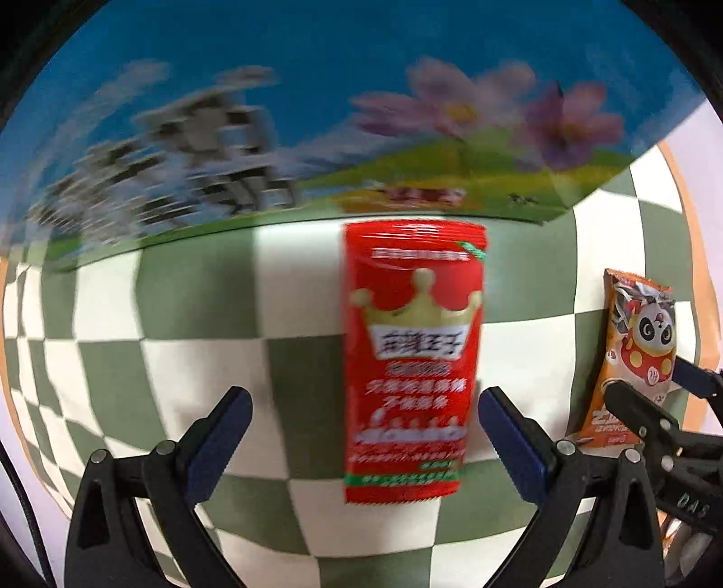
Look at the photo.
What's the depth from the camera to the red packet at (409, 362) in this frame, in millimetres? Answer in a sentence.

The estimated depth of the red packet at (409, 362) from the camera is 99 millimetres.

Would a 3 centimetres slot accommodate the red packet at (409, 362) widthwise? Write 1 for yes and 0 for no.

0

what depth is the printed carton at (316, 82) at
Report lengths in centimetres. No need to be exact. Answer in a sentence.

In this image, the depth of the printed carton at (316, 82) is roughly 4 centimetres.

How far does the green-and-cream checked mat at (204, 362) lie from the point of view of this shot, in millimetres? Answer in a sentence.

In camera coordinates, the green-and-cream checked mat at (204, 362) has a depth of 113 millimetres.

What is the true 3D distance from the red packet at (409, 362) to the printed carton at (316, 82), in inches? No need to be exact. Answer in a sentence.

From the red packet at (409, 362) to the printed carton at (316, 82) it is 4 inches.

